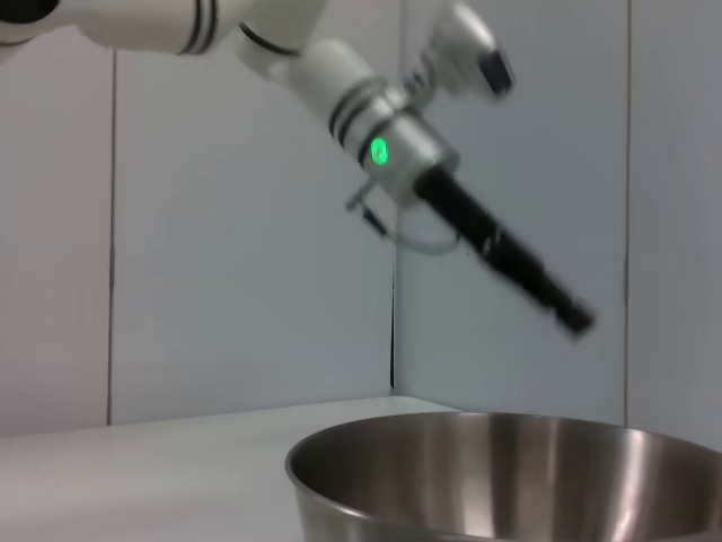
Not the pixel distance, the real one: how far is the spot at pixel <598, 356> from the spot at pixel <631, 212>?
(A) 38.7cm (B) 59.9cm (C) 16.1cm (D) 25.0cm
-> (C) 16.1cm
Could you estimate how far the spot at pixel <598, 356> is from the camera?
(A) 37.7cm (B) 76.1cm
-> (B) 76.1cm
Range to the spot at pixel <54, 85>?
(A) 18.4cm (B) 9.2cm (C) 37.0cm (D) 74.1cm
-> (D) 74.1cm
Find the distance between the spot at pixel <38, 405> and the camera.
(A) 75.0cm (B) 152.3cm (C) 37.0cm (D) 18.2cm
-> (A) 75.0cm
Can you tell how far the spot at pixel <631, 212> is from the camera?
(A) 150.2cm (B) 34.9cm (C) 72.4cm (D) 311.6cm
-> (C) 72.4cm
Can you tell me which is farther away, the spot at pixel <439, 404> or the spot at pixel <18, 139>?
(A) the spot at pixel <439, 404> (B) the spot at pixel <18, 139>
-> (A) the spot at pixel <439, 404>
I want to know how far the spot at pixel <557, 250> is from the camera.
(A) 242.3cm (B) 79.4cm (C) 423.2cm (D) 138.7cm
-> (B) 79.4cm
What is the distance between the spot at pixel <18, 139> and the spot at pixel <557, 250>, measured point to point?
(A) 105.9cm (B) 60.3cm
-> (B) 60.3cm
